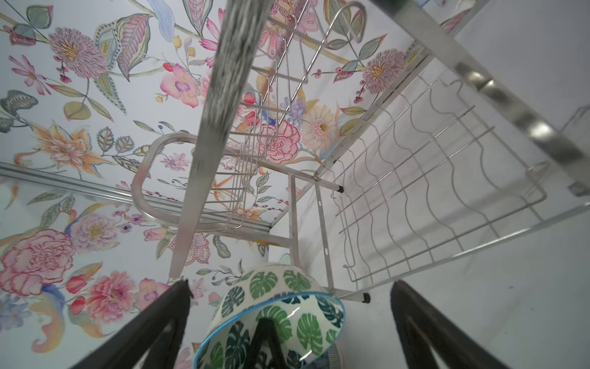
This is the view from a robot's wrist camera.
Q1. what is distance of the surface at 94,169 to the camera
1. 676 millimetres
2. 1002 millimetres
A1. 1

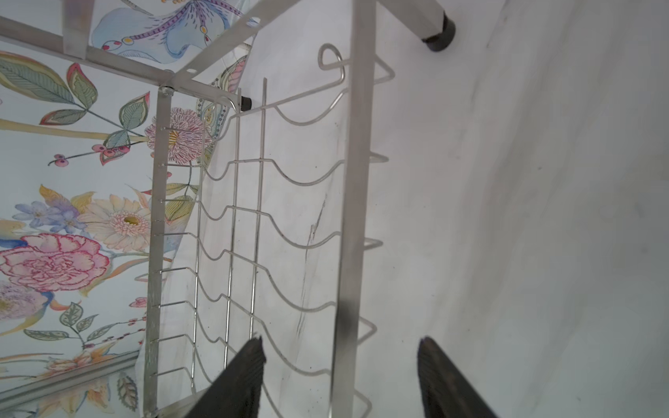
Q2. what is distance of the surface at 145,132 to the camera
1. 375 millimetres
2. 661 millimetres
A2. 1

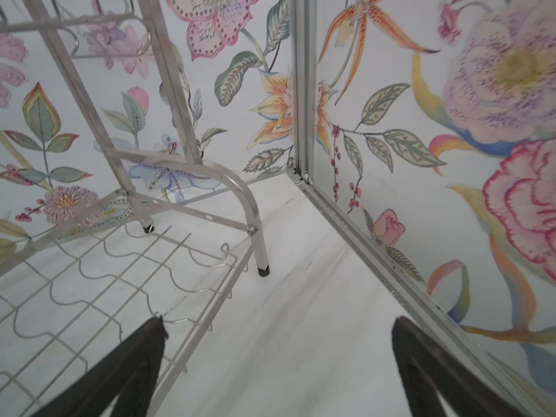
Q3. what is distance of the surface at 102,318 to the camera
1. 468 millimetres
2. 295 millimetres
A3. 2

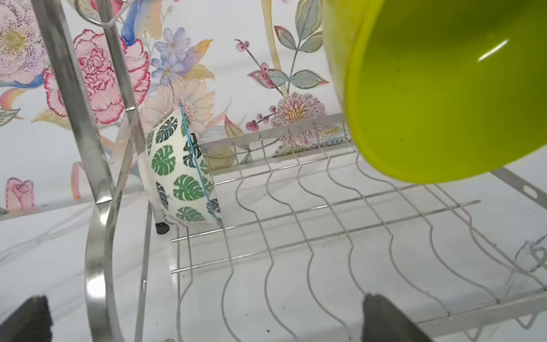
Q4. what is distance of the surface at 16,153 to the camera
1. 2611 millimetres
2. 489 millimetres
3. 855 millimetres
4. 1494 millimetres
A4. 2

